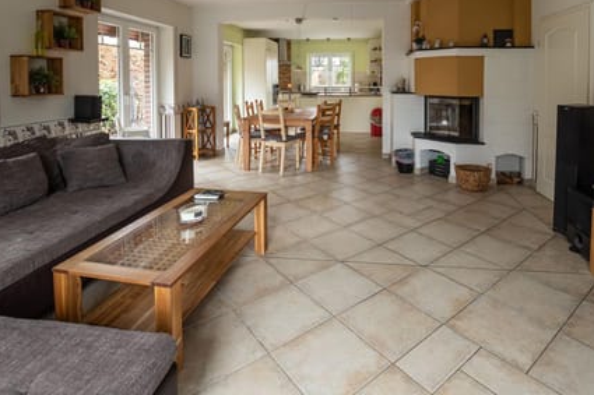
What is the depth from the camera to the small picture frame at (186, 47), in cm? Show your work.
Edges: (185, 33), (185, 59)
Actual size parallel to the image plane ≈ 39.0 cm
Apparent size = 59 - 33 = 26 px
Focal length ≈ 470 px
Distance = focal length * actual size / apparent size = 470 * 39.0 / 26 = 705.0 cm
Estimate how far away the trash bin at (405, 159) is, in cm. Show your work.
Edges: (404, 148), (404, 173)
Actual size parallel to the image plane ≈ 33.5 cm
Apparent size = 173 - 148 = 25 px
Distance = focal length * actual size / apparent size = 470 * 33.5 / 25 = 629.8 cm
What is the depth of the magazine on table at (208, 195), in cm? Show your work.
Edges: (193, 194), (224, 195)
Actual size parallel to the image plane ≈ 20.2 cm
Apparent size = sqrt((224 - 193)^2 + (195 - 194)^2) = 31 px
Distance = focal length * actual size / apparent size = 470 * 20.2 / 31 = 306.3 cm
